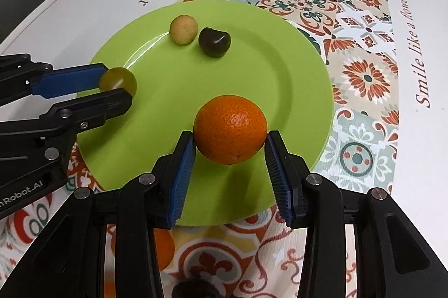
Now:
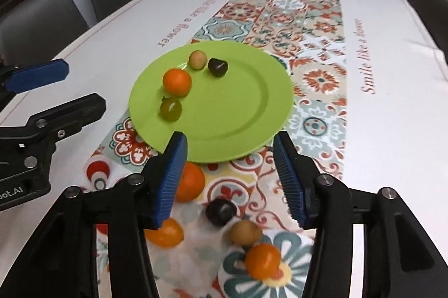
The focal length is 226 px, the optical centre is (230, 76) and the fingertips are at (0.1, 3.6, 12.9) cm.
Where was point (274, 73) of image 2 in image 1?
[302, 59]
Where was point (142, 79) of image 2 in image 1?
[107, 49]
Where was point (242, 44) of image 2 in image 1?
[256, 8]
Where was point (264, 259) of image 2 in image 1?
out of view
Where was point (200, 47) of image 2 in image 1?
[191, 10]
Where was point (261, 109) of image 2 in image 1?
[280, 118]
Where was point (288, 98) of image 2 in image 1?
[327, 102]
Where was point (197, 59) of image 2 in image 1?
[182, 28]
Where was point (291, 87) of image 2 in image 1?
[329, 84]
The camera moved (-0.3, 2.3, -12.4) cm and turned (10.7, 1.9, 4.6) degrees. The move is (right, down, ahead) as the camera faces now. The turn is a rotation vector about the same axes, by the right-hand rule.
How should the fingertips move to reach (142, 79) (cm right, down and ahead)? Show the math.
In image 1: (107, 49)
Lens distortion: too large to triangulate
Depth ≈ 31.3 cm
Right of the camera ≈ -12.8 cm
Down from the camera ≈ 0.5 cm
From the fingertips = (right, down, depth) − fingertips = (-12.8, 0.5, 31.3) − (0.1, 3.6, 12.9) = (-12.9, -3.1, 18.4) cm
Is that point where the fingertips would close? no
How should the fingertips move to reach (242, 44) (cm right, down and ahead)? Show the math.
In image 1: (256, 8)
Lens distortion: small
Corrected for the turn = (256, 8) rotated by (-10.7, -1.9, -4.6) degrees = (244, 51)
Disparity in y = 51 − 44 = 7 px, too small to triangulate
Depth ≈ 36.6 cm
Right of the camera = (x − centre x) × depth ÷ focal length = (242 − 230) × 36.6 ÷ 226 = 1.9 cm
Down from the camera = (y − centre y) × depth ÷ focal length = (44 − 76) × 36.6 ÷ 226 = -5.2 cm
From the fingertips = (right, down, depth) − fingertips = (1.9, -5.2, 36.6) − (0.1, 3.6, 12.9) = (1.8, -8.8, 23.7) cm
Is that point where the fingertips would close? no
